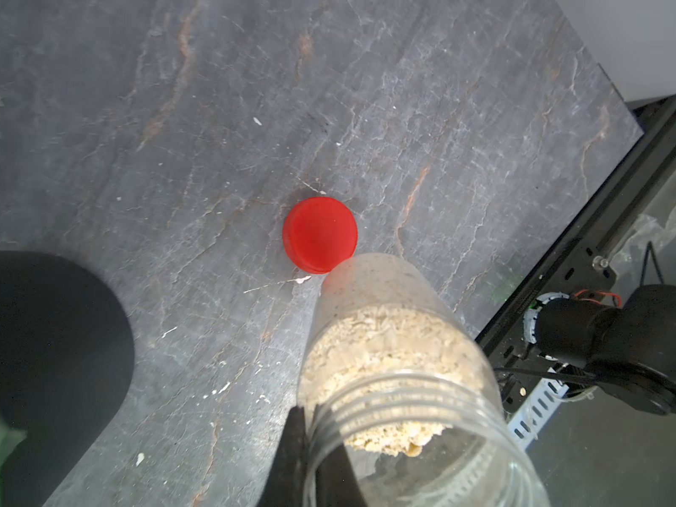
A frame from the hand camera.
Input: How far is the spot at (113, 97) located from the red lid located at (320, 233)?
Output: 21.9 centimeters.
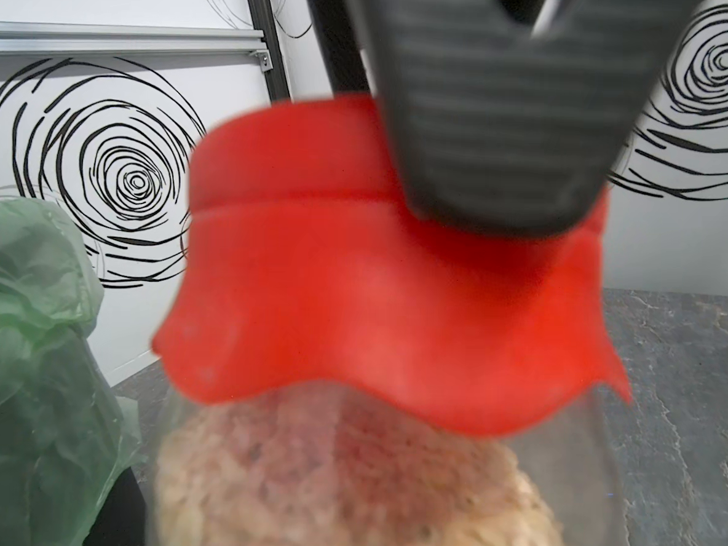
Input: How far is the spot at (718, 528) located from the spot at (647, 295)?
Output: 32.0 centimeters.
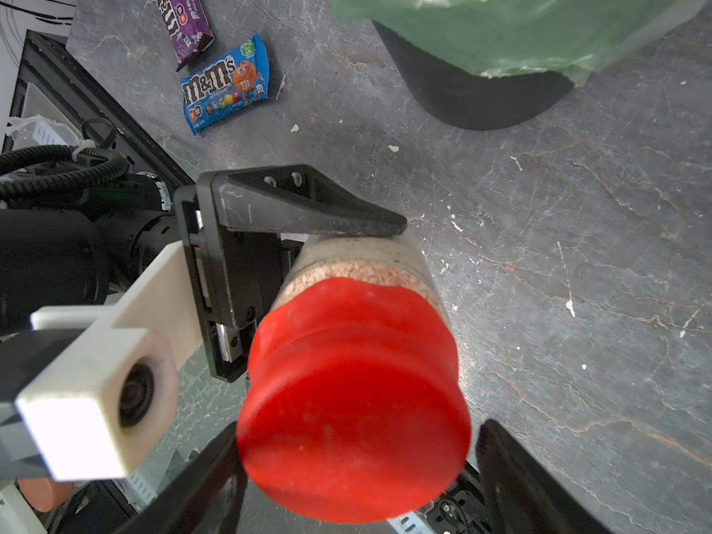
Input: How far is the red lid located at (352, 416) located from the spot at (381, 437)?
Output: 0.9 centimeters.
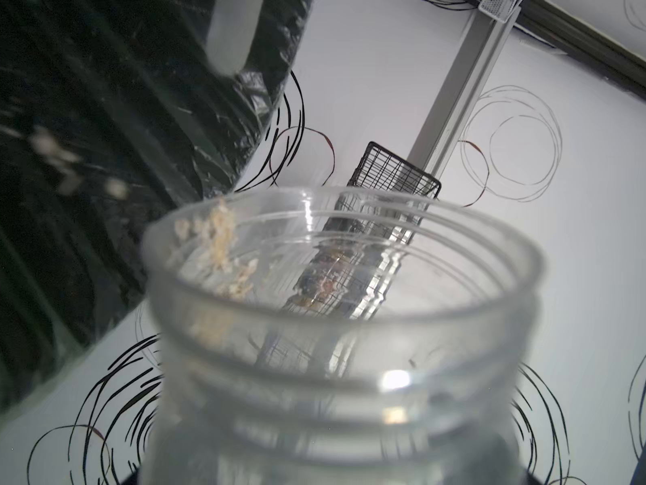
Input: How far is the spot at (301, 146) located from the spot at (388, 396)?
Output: 38.9 centimeters.
